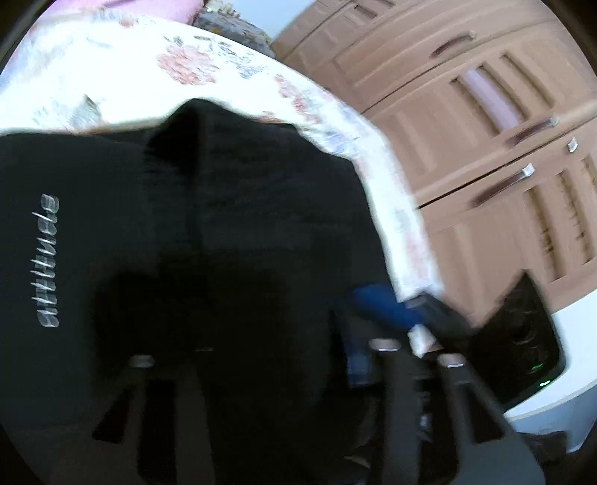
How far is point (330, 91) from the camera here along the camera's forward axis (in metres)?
0.798

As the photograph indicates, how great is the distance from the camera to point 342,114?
0.455 m

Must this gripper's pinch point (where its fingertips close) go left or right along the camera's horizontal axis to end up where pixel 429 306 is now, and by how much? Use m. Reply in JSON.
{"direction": "right", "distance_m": 0.127}

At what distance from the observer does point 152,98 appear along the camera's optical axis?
0.503 ft

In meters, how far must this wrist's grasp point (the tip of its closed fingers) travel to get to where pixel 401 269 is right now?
0.315

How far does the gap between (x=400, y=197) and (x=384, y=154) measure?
13.5cm

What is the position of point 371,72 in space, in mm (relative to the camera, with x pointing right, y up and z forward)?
(272, 653, 653)

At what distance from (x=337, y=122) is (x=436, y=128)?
35.2 centimetres

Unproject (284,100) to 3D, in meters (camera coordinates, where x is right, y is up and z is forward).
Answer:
(-0.023, 0.226, 0.306)

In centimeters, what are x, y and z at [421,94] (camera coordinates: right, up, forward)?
(38.4, 47.6, 53.1)

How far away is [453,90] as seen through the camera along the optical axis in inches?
17.81

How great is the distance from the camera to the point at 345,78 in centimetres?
73.8

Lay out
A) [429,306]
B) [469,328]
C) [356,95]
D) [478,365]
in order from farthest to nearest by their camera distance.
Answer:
[356,95], [429,306], [469,328], [478,365]

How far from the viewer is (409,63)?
53.9 centimetres

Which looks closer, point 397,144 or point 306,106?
point 306,106

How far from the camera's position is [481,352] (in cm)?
12.4

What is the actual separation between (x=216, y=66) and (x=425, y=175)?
57.2 cm

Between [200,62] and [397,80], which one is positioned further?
[397,80]

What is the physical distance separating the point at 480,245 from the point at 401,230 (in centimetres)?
24.8

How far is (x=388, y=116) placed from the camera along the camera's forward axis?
62.7cm

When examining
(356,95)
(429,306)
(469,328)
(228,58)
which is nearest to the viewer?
(469,328)

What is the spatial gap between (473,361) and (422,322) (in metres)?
0.064

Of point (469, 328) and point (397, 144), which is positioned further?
point (397, 144)

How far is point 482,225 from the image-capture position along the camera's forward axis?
1.474ft

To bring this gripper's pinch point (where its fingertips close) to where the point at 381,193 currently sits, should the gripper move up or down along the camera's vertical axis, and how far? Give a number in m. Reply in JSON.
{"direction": "up", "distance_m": 0.143}

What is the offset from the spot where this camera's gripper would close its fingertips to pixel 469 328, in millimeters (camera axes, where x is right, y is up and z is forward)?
(154, -39, 26)

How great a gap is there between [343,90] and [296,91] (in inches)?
21.88
